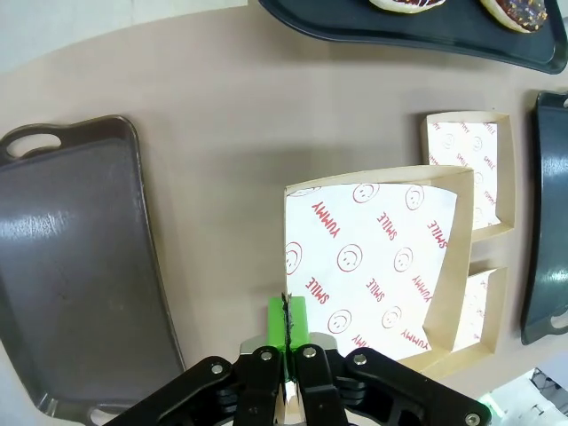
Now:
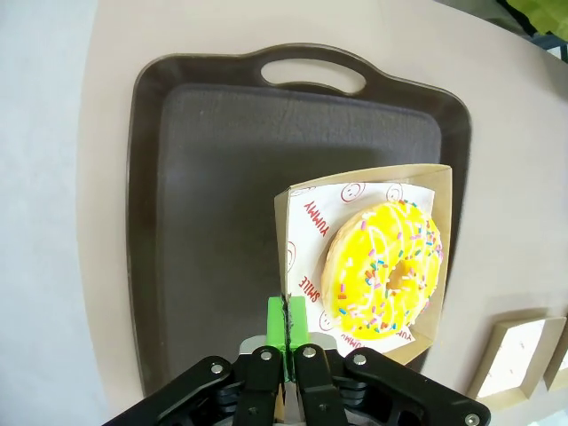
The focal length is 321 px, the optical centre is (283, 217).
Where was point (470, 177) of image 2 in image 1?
[176, 176]
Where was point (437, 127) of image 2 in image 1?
[128, 144]
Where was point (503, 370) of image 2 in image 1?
hidden
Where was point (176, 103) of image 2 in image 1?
out of view
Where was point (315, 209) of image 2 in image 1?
moved
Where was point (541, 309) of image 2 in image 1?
hidden
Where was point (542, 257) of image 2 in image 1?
hidden
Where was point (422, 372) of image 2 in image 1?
hidden
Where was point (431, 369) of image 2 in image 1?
hidden
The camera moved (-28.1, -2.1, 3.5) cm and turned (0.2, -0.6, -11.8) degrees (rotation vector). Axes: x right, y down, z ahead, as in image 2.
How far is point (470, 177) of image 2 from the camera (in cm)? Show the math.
Match in image 1: (176, 176)
Lens distortion: too large to triangulate
Depth by eye ≈ 28.0 cm
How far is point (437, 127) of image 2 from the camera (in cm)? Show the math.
Match in image 1: (128, 144)
Lens distortion: too large to triangulate
Depth by eye ≈ 26.6 cm
